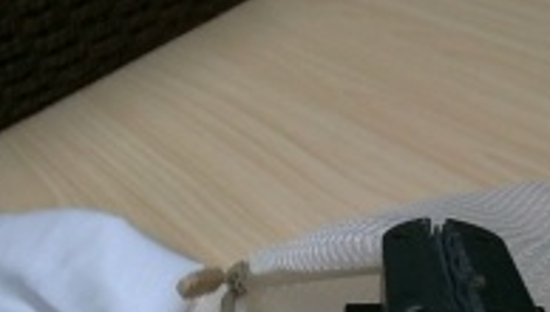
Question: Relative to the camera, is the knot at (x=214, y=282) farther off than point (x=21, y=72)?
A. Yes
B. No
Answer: B

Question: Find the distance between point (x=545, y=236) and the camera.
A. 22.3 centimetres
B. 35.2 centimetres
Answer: A

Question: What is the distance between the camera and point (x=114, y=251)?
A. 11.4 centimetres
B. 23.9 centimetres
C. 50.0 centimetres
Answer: B

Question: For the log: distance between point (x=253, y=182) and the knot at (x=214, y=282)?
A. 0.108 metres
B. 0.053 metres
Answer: A

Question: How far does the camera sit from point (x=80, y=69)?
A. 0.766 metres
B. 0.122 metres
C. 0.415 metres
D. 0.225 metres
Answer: C

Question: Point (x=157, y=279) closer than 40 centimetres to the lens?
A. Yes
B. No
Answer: A

